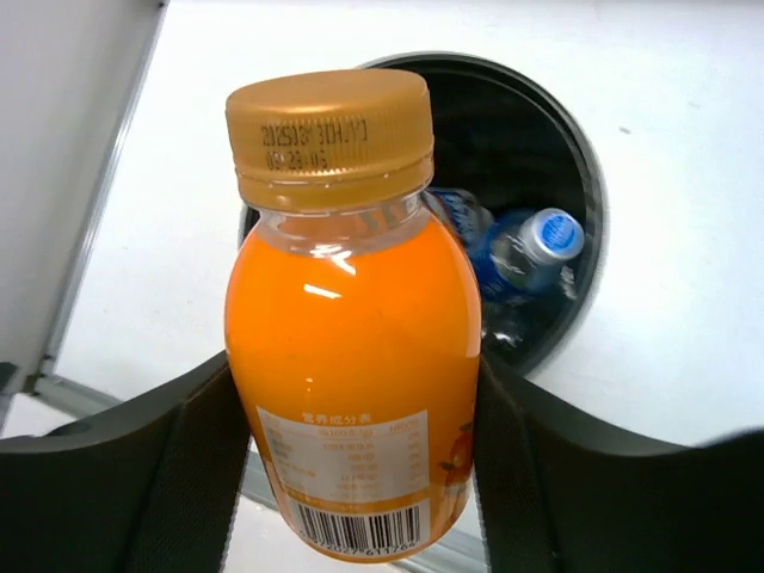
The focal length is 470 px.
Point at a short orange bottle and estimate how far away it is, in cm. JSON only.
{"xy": [353, 346], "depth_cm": 9.5}
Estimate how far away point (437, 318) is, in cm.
10.1
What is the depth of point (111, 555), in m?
0.07
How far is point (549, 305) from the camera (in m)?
0.30
